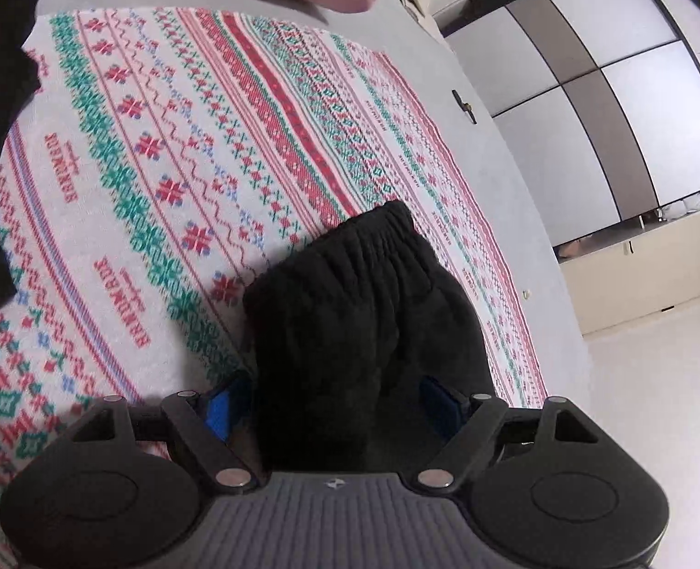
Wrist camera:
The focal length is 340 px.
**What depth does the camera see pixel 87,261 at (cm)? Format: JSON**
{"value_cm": 12.0}

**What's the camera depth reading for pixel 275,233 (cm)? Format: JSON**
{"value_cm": 20.4}

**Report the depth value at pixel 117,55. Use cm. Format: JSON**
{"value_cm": 14.8}

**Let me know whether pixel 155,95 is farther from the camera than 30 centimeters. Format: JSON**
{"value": false}

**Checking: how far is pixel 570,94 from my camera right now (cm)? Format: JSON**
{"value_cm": 133.5}

